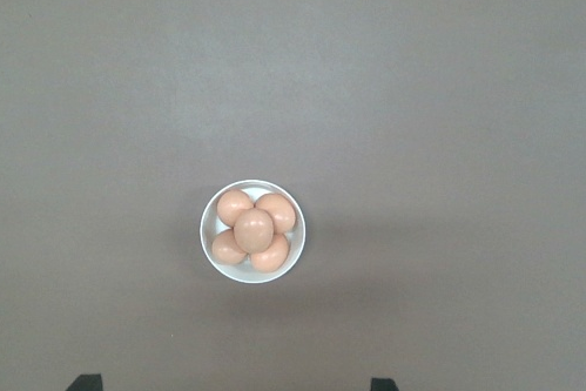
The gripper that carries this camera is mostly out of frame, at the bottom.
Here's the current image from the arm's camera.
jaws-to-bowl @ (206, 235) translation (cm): left 6, then up 0, then forward 37
